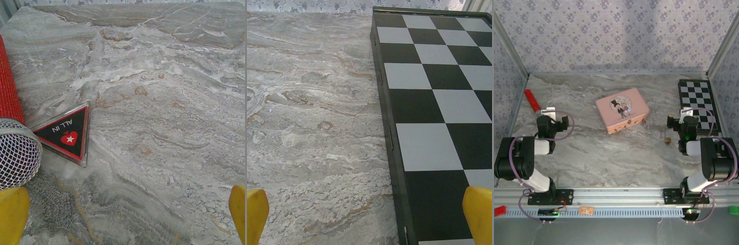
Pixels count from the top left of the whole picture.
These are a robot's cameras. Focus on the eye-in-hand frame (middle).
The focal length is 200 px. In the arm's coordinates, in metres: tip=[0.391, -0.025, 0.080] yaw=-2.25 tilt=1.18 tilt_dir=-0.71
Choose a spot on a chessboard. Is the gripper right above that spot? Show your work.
Chessboard: at (445, 92)
Spot straight below the gripper: (361, 232)
Error right in the image ≈ 0.075 m
Error up in the image ≈ 0.104 m
Image right, in the arm's axes = (cos(yaw), sin(yaw)) = (cos(-2.25), sin(-2.25)) = (-0.628, -0.778)
Image up, in the arm's axes = (-sin(yaw), cos(yaw)) = (0.778, -0.628)
Move = error right × image right + error up × image up = 0.075 × (-0.628, -0.778) + 0.104 × (0.778, -0.628) = (0.034, -0.124) m
New position = tip + move = (0.391, -0.025) + (0.034, -0.124) = (0.425, -0.149) m
Distance to move = √(0.034² + (-0.124)²) = 0.129 m
Lined up (within 0.02 m)? 0.129 ≥ 0.02, so no
